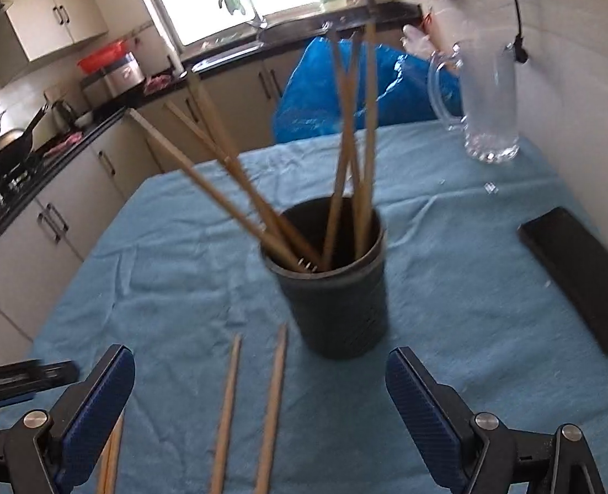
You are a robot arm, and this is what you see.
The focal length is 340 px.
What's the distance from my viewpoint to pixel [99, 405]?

75 mm

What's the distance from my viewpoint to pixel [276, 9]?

1615 mm

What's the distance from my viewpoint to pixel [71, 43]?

1277 mm

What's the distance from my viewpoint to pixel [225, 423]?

227 mm

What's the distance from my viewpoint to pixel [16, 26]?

888 mm

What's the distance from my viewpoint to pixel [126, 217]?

536 mm

